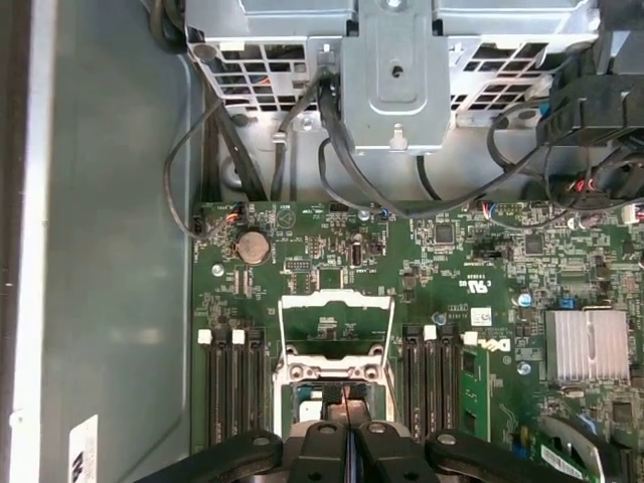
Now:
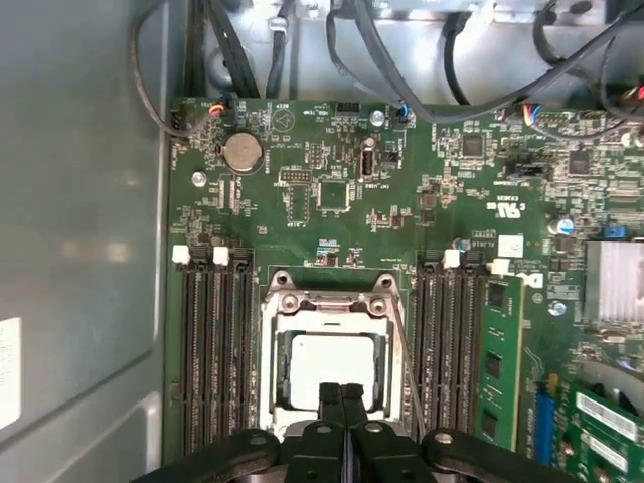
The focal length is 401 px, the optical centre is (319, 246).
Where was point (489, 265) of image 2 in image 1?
[462, 336]
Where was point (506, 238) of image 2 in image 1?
[477, 310]
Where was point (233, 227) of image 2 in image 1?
[247, 310]
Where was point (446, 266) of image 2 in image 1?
[426, 338]
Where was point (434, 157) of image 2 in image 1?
[412, 244]
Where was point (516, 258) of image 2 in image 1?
[486, 326]
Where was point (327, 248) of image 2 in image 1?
[326, 324]
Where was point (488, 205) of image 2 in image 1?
[460, 283]
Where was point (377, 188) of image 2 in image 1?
[366, 272]
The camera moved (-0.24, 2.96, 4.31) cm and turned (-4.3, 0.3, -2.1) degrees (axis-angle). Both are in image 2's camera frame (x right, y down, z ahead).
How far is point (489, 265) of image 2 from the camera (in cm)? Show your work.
In image 1: (462, 336)
Lens distortion: small
Corrected for the turn = (462, 336) rotated by (4.3, -0.3, 2.1) degrees = (455, 310)
Disparity in y = 310 - 265 = 45 px
Pixels from centre = 310 - 246 = 64 px
Depth = (focal length · move down - pixels from centre · move ahead) / disparity = (401 · 2.96 - 64 · 4.31) / 45 = (1186.96 - 275.84) / 45 = 911.12 / 45 = 20.2 cm
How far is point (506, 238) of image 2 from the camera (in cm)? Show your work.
In image 1: (477, 310)
Lens distortion: small
Corrected for the turn = (477, 310) rotated by (4.3, -0.3, 2.1) degrees = (471, 285)
Disparity in y = 285 - 238 = 47 px
Pixels from centre = 285 - 246 = 39 px
Depth = (focal length · move down - pixels from centre · move ahead) / disparity = (401 · 2.96 - 39 · 4.31) / 47 = (1186.96 - 168.09) / 47 = 1018.87 / 47 = 21.7 cm
